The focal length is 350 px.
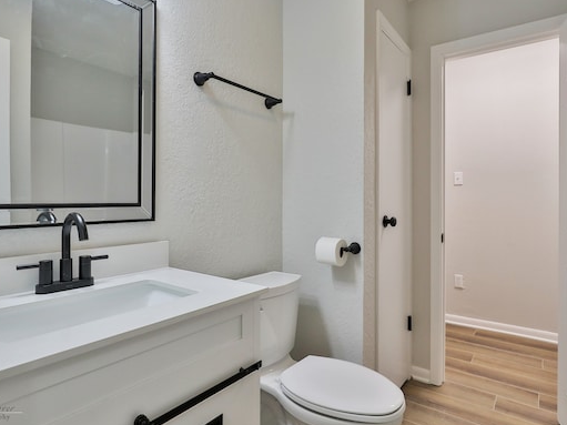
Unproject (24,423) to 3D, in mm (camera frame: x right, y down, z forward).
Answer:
(-410, 334, 560)

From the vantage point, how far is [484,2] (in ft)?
6.59

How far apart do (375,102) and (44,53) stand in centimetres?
137

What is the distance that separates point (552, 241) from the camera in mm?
2719

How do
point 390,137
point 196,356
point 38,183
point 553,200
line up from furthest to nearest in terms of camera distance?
point 553,200 → point 390,137 → point 38,183 → point 196,356

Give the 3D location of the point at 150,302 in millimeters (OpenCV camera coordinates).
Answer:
(-415, 279, 1092)

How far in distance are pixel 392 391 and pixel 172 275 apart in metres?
0.89

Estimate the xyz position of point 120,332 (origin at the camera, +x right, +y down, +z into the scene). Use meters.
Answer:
(-0.31, 0.23, 0.66)

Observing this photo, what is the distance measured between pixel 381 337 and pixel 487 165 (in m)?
2.00

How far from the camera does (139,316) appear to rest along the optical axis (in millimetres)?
743

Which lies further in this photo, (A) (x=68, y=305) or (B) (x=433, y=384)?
(B) (x=433, y=384)

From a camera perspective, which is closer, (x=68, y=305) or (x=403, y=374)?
(x=68, y=305)

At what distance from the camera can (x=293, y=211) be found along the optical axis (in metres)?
1.88

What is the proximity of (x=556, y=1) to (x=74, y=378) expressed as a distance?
2555mm

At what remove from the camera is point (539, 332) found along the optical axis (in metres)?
2.78

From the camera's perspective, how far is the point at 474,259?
3.05 m

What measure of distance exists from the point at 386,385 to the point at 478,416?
91 cm

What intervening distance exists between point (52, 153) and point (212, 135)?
616mm

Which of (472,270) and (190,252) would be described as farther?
(472,270)

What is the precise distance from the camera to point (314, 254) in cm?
181

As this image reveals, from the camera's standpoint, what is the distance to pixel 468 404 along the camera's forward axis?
1933 millimetres

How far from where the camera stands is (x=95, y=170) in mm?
1125

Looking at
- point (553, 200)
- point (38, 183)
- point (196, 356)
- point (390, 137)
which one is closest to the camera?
point (196, 356)
